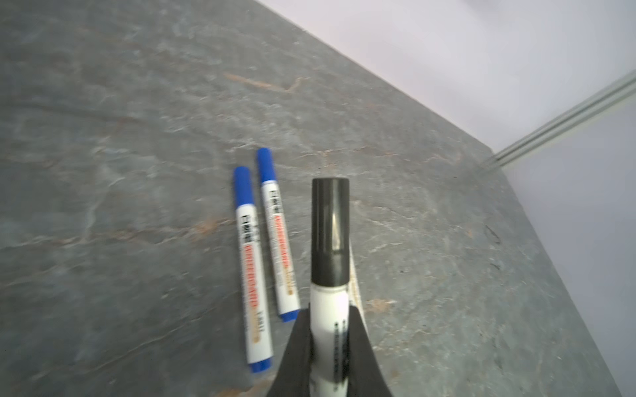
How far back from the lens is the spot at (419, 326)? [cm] About 22.3 cm
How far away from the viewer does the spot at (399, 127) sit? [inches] About 15.9 in
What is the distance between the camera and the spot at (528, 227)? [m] About 0.516 m
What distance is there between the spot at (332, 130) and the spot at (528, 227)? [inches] About 20.9 in
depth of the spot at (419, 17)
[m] About 0.387 m
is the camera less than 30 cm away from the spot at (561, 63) No
